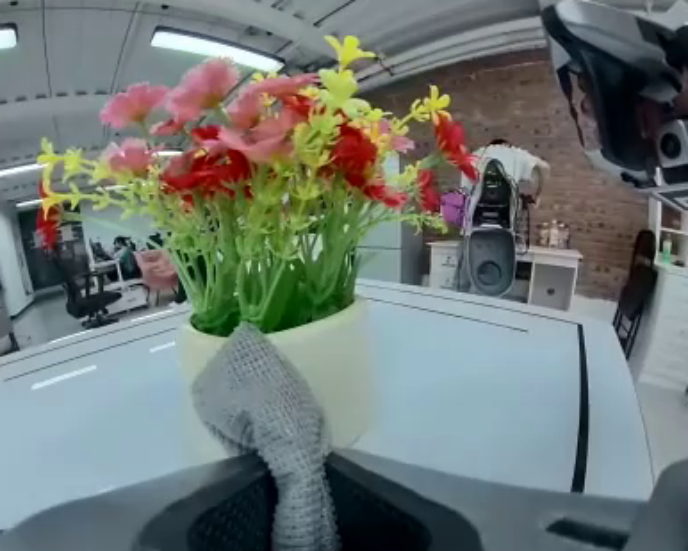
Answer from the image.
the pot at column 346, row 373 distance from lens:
13.6 cm
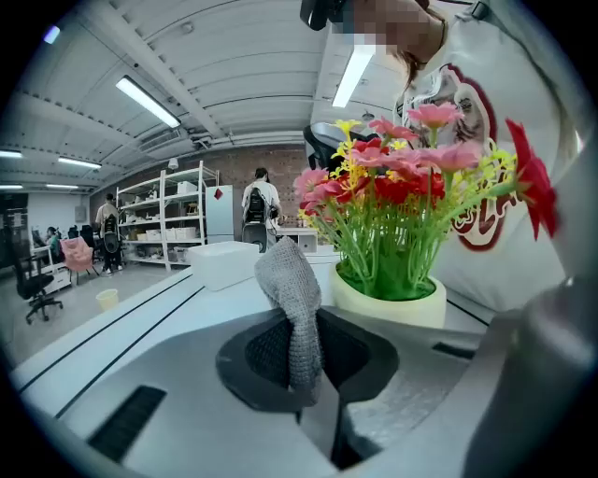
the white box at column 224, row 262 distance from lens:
27.2 cm
